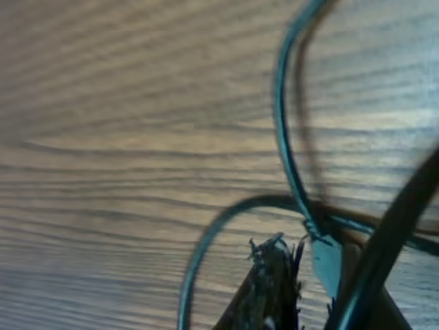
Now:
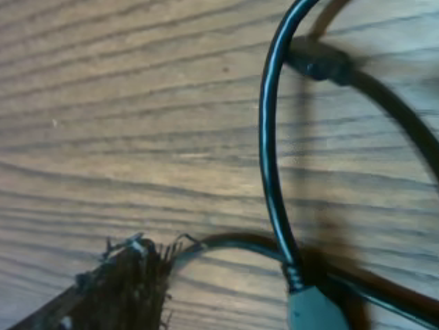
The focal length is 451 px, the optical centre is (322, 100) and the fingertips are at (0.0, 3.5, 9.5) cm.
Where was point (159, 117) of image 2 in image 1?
[159, 98]
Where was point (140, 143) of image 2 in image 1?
[145, 120]
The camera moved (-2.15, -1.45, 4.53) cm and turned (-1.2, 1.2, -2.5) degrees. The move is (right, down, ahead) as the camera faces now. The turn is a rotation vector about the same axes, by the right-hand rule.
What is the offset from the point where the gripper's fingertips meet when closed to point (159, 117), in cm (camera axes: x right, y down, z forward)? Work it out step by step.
In image 1: (159, 98)
Lens distortion: small
With the camera's turn undone = (159, 98) rotated by (1.2, -1.2, 2.5) degrees = (149, 81)
Parallax in y = 81 - 117 = -36 px
Pixels from centre = 81 - 100 = -19 px
Depth = (focal length × move down - pixels from centre × move ahead) / parallax = (451 × (-1.45) - (-19) × 4.53) / (-36) = (-653.95 - (-86.07)) / (-36) = -567.88 / (-36) = 15.8 cm
Right of the camera = (x - centre x) × depth / focal length = (159 - 322) × 15.8 / 451 = -5.7 cm
Down from the camera = (y - centre y) × depth / focal length = (117 - 100) × 15.8 / 451 = 0.6 cm
From the fingertips = (right, down, depth) - fingertips = (-5.7, 0.6, 15.8) - (0.0, 3.5, 9.5) = (-5.7, -2.9, 6.3) cm
Is that point where the fingertips would close? no
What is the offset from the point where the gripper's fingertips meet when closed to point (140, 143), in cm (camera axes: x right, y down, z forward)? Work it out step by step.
In image 1: (145, 120)
Lens distortion: small
With the camera's turn undone = (145, 120) rotated by (1.2, -1.2, 2.5) degrees = (134, 103)
Parallax in y = 103 - 143 = -40 px
Pixels from centre = 103 - 100 = 3 px
Depth = (focal length × move down - pixels from centre × move ahead) / parallax = (451 × (-1.45) - 3 × 4.53) / (-40) = (-653.95 - 13.59) / (-40) = -667.54 / (-40) = 16.7 cm
Right of the camera = (x - centre x) × depth / focal length = (140 - 322) × 16.7 / 451 = -6.7 cm
Down from the camera = (y - centre y) × depth / focal length = (143 - 100) × 16.7 / 451 = 1.6 cm
From the fingertips = (right, down, depth) - fingertips = (-6.7, 1.6, 16.7) - (0.0, 3.5, 9.5) = (-6.7, -1.9, 7.2) cm
Is that point where the fingertips would close? no
